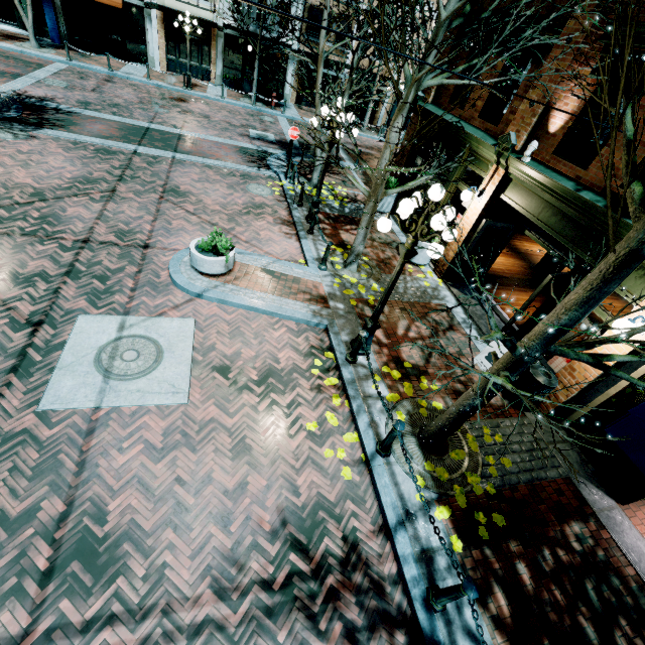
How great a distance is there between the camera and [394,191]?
7980mm

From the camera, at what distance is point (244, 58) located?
23.1 meters

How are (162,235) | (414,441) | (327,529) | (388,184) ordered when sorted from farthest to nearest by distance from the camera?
(388,184) > (162,235) > (414,441) > (327,529)

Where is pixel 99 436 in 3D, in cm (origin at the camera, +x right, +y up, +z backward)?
(-327, -167, -472)

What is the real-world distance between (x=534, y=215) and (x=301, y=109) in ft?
76.2

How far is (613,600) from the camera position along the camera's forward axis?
4770 millimetres

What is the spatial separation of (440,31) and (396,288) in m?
5.62

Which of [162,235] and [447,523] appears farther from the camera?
[162,235]

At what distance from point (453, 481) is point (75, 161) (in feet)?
45.3

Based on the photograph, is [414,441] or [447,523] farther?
[414,441]

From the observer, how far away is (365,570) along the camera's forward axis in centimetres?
435

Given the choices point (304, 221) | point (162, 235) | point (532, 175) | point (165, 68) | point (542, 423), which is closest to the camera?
point (542, 423)

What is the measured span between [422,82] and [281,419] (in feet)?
23.9

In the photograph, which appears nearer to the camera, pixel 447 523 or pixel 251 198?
pixel 447 523

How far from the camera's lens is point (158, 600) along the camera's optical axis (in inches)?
144

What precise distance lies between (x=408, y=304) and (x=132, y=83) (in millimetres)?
21340

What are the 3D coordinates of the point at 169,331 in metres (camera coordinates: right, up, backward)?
(-3.04, -0.17, -6.42)

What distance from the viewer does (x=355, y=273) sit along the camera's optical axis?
31.1ft

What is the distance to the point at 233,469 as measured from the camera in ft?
16.0

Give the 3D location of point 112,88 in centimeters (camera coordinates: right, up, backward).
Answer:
(-1113, 1241, -1708)

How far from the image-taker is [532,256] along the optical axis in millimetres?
14195

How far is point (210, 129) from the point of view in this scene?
16.2 metres

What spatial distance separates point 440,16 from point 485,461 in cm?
798
